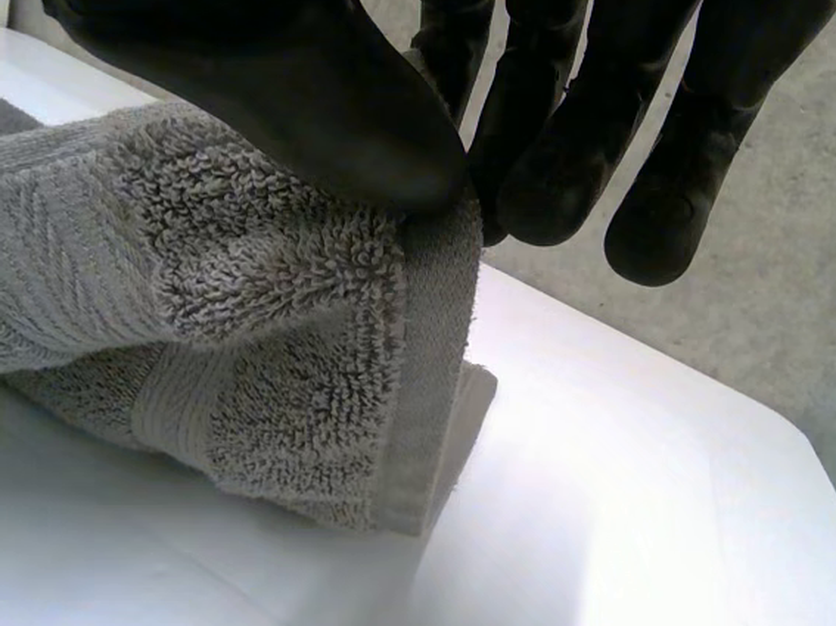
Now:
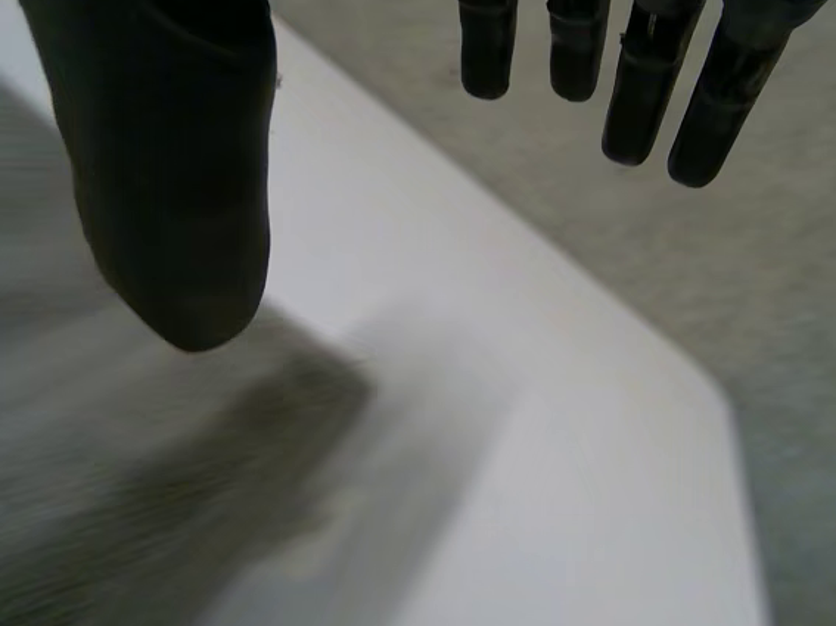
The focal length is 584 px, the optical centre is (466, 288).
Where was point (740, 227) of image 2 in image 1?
[767, 268]
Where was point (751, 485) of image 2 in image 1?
out of view
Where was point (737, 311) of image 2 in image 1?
[788, 345]
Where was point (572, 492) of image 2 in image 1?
[681, 522]
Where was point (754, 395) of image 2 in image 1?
[830, 423]
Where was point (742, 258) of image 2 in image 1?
[777, 296]
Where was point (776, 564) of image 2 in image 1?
out of view
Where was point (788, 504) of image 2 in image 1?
out of view
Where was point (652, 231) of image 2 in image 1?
[688, 290]
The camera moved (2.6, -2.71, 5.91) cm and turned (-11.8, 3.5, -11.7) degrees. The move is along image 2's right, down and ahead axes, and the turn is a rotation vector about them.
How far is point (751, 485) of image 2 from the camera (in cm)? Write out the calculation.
In image 1: out of view, so can't triangulate
Estimated depth ≈ 66.1 cm
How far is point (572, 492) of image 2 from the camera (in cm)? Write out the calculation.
In image 1: (681, 522)
Lens distortion: small
Corrected for the turn = (681, 522) rotated by (11.8, -3.5, 11.7) degrees = (594, 421)
Parallax in y = 421 - 492 = -71 px
Pixels from centre = 421 - 288 = 133 px
Depth = (focal length × move down - pixels from centre × move ahead) / parallax = (584 × (-2.71) - 133 × 5.91) / (-71) = (-1582.64 - 786.03) / (-71) = -2368.67 / (-71) = 33.4 cm
